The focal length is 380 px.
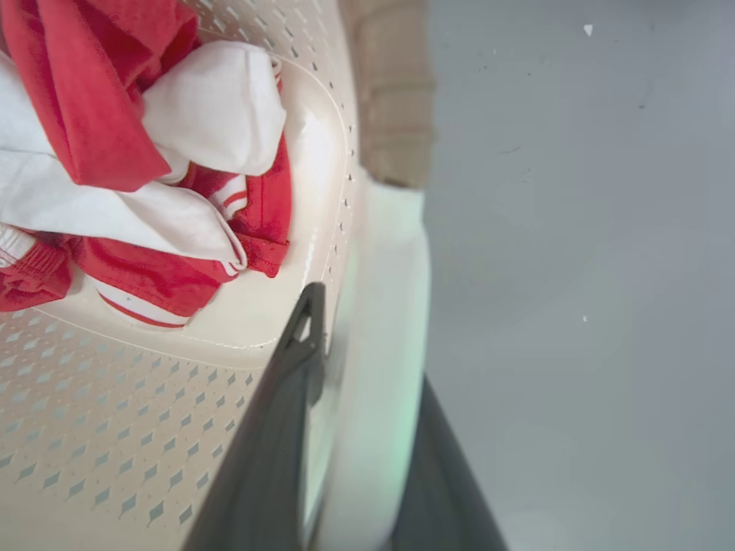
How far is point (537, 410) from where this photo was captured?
31.0 cm

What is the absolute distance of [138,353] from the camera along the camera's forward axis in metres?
0.25

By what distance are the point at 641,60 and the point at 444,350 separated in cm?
23.6

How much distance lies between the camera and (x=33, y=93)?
0.12 metres

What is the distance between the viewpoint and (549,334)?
297 millimetres

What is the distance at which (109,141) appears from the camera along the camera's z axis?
0.457 feet

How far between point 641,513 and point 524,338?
0.19 metres

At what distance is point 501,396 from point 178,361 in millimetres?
244

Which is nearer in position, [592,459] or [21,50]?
[21,50]

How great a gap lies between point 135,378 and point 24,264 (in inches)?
3.68

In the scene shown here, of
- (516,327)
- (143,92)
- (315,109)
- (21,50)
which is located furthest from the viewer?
(516,327)

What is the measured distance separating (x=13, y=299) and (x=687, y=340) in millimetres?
464

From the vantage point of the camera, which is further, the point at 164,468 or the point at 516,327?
the point at 516,327

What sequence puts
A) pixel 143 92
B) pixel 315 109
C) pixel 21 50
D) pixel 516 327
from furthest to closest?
pixel 516 327
pixel 315 109
pixel 143 92
pixel 21 50

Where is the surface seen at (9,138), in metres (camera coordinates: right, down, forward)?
(-0.157, -0.061, 0.149)

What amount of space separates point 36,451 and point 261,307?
5.66 inches

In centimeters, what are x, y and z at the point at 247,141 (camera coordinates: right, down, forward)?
(-6.1, -6.8, 18.6)

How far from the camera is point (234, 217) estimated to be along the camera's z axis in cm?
21.9

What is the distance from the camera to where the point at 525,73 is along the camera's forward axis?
25.6cm

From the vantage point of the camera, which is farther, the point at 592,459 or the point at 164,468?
the point at 592,459

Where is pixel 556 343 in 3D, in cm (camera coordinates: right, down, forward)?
(14.2, 5.1, 29.9)

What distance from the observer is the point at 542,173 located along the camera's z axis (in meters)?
0.27

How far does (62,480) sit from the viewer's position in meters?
0.18
